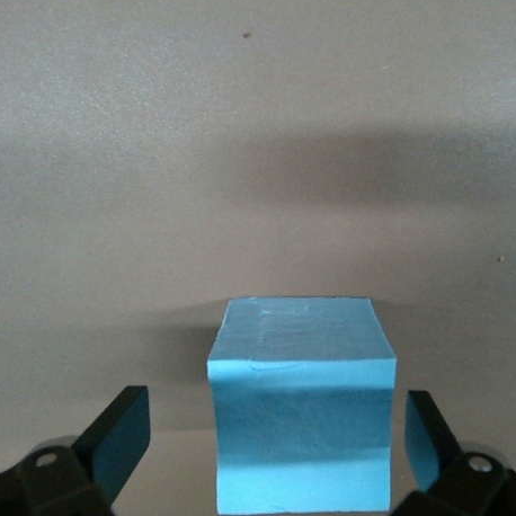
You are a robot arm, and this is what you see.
The estimated depth of the blue block @ [300, 368] from the camera is 12.9 cm.
The arm's lateral step to align the jaws with the blue block @ [300, 368] is 0.9 cm to the right.
